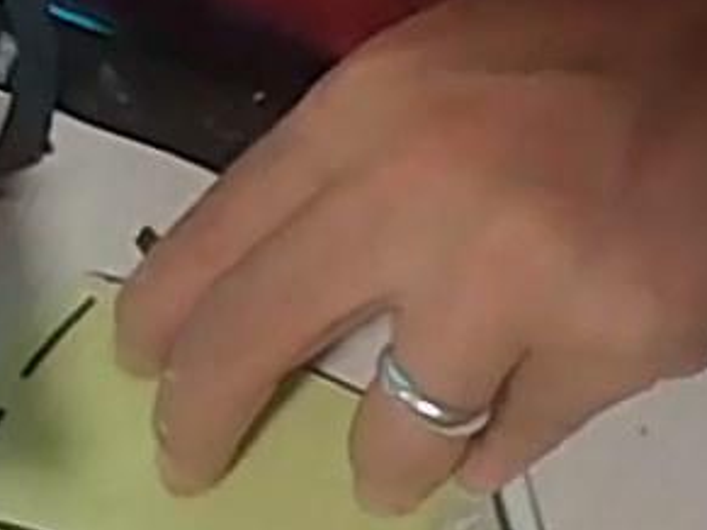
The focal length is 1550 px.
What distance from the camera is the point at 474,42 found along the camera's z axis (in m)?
0.255

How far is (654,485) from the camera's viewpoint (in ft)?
0.991

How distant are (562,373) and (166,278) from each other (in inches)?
3.16

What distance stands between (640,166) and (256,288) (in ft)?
0.228

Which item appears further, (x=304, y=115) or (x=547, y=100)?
(x=304, y=115)

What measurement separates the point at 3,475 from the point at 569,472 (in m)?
0.112

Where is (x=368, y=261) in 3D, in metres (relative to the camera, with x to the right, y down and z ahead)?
(0.002, -0.001, 0.251)

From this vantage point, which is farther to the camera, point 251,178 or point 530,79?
point 251,178

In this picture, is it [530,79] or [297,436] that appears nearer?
[530,79]

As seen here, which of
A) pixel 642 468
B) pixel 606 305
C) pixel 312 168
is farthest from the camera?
pixel 642 468

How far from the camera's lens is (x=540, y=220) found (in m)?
0.236

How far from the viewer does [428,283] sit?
0.803 feet

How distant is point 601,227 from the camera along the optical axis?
0.774 ft

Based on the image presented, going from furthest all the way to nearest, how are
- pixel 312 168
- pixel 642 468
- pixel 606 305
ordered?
pixel 642 468 → pixel 312 168 → pixel 606 305

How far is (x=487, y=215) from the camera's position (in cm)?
23.9

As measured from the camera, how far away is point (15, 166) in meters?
0.327

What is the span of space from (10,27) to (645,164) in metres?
0.161

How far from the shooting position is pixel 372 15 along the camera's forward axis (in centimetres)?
40.3

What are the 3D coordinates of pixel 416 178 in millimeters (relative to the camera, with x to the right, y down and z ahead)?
(10, -14, 248)

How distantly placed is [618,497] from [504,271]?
8.3cm

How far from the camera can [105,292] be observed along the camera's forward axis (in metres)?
0.320

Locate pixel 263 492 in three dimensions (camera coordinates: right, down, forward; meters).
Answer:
(-0.018, 0.045, 0.305)

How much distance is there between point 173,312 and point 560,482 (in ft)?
0.270
